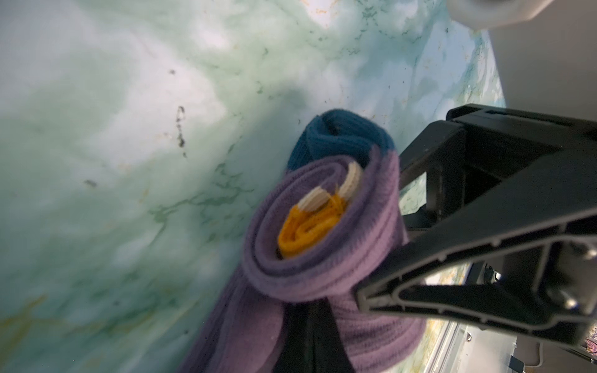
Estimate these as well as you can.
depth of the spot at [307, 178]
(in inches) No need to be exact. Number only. 3
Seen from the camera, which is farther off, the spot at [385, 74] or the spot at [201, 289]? spot at [385, 74]
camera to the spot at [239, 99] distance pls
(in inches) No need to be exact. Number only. 3
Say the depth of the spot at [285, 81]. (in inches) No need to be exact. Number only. 3
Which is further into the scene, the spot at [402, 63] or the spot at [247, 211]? spot at [402, 63]
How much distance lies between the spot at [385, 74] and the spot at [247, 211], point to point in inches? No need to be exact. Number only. 4
